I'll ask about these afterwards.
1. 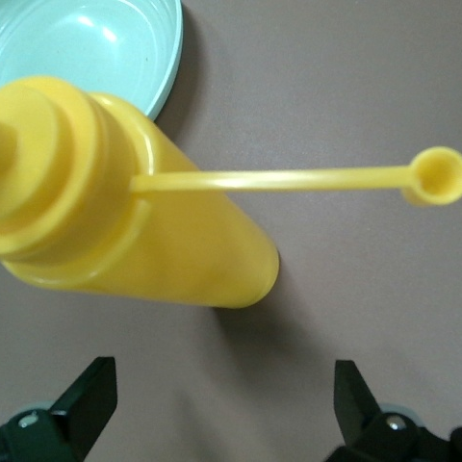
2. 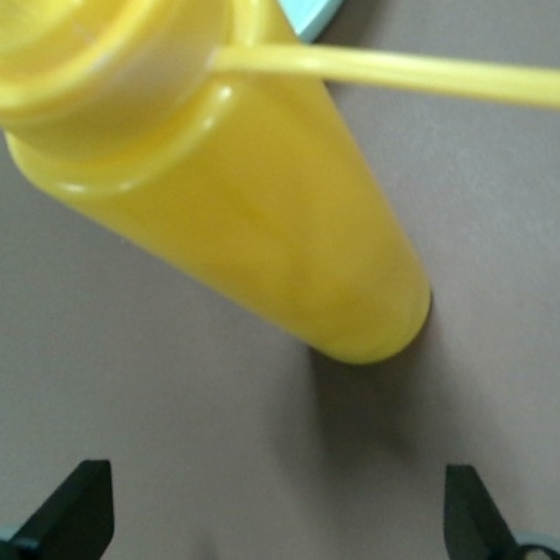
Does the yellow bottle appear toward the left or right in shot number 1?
left
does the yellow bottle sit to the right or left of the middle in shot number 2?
left
